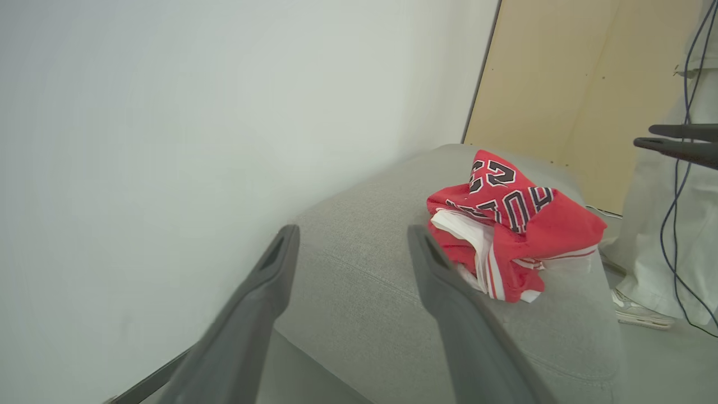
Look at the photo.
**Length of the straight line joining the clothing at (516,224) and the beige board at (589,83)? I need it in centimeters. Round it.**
My estimate is 111 centimeters.

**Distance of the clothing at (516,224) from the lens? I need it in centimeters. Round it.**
Maybe 32 centimeters.

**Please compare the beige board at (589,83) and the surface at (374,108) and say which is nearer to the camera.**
The closer one is the surface at (374,108).

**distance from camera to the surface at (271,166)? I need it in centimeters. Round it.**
Approximately 55 centimeters.

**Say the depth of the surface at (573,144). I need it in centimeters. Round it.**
It's about 112 centimeters away.

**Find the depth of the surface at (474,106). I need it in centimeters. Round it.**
Roughly 131 centimeters from the viewpoint.

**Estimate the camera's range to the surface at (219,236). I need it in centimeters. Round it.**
Its depth is about 50 centimeters.

